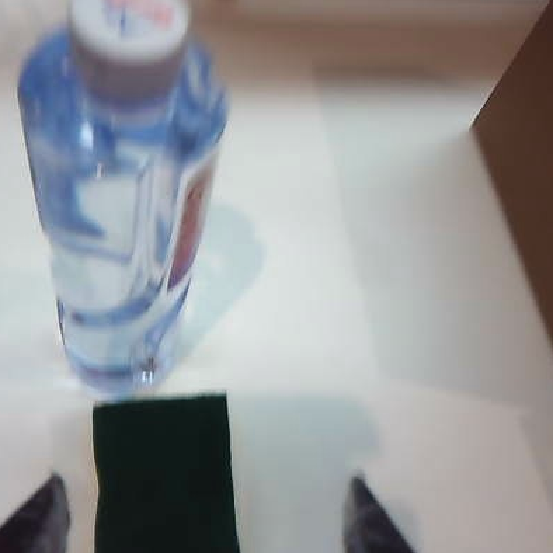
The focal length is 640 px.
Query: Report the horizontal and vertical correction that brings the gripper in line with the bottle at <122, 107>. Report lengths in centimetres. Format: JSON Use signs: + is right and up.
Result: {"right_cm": -2.9, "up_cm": 3.1}
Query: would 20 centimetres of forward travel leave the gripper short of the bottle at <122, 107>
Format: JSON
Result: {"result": false}
